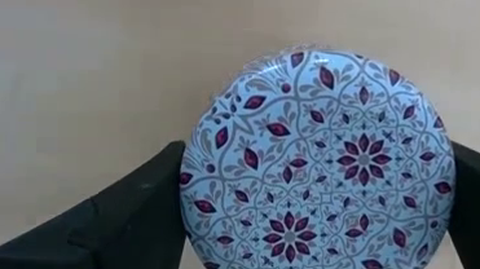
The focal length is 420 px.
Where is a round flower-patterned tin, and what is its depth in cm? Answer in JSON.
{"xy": [316, 195], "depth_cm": 9.1}
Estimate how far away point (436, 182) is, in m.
0.091
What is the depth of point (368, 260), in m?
0.095
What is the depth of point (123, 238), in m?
0.066
